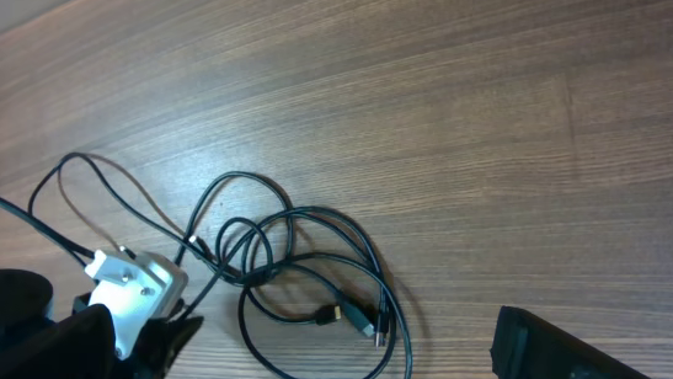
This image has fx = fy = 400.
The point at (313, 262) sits 415 mm from the camera.
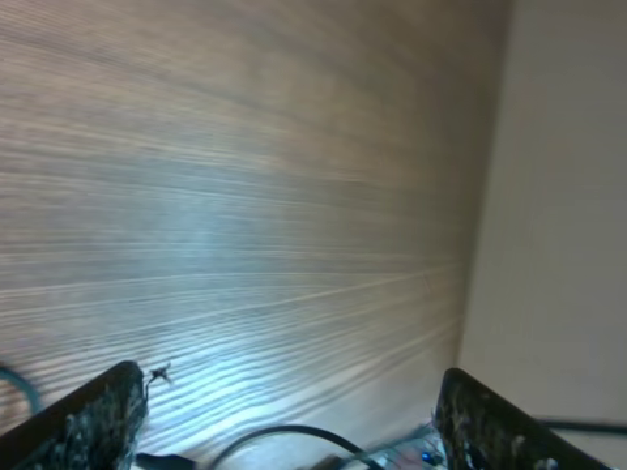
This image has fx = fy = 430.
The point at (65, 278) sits 249 mm from the camera.
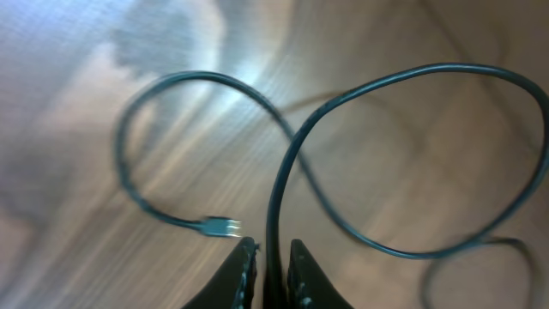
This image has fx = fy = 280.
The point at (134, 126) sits 197 mm from the camera.
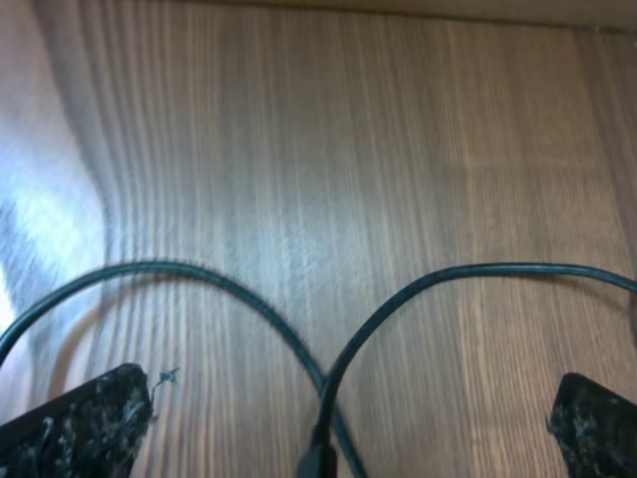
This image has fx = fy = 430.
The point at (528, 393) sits 207 mm from the camera.
